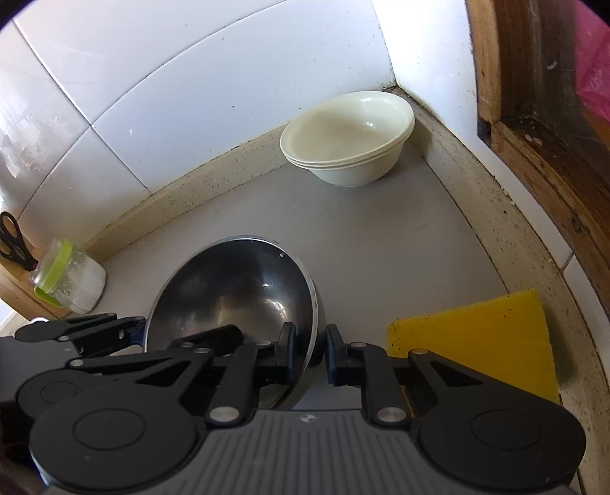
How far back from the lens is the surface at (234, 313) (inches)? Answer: 7.0 inches
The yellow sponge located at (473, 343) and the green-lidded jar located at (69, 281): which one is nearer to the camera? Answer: the yellow sponge
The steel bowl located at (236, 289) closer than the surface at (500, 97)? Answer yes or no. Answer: no
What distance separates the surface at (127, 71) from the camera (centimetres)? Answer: 19.1 centimetres
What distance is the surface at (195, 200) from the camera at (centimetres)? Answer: 32.0 centimetres
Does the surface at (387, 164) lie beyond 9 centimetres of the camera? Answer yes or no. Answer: yes
